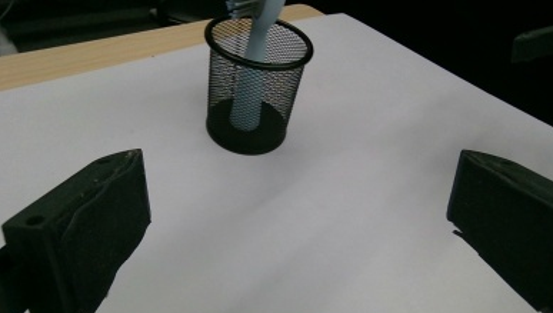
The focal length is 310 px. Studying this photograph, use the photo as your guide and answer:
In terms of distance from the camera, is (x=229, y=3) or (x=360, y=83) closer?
(x=229, y=3)

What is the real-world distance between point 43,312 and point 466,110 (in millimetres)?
499

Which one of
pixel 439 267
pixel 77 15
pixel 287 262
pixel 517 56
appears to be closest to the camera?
pixel 287 262

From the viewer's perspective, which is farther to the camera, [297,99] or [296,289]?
[297,99]

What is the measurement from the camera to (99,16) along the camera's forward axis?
1653 millimetres

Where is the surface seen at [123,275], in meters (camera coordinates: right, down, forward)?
(-0.101, 0.078, 0.203)

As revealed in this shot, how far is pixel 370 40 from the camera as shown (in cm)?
53.9

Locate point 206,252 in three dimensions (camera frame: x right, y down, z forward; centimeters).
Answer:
(-5.1, 6.9, 22.4)

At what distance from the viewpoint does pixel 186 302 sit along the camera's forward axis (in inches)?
7.81

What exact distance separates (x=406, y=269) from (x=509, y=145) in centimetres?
27.2

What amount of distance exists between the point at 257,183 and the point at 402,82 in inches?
11.95

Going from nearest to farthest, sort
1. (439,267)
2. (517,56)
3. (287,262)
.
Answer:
(287,262) < (439,267) < (517,56)

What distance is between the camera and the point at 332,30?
1.757ft

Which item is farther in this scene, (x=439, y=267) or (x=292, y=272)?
(x=439, y=267)

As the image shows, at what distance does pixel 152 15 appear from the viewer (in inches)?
69.67

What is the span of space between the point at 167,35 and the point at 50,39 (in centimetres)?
136.4

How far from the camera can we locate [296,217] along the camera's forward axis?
0.259 metres

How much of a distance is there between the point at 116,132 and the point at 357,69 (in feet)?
1.099

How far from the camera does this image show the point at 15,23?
146.6cm

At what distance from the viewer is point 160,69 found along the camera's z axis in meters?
0.366

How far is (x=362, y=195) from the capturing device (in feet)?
0.951

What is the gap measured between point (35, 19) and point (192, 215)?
1841 millimetres

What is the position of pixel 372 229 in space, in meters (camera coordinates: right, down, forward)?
(0.082, 0.063, 0.265)
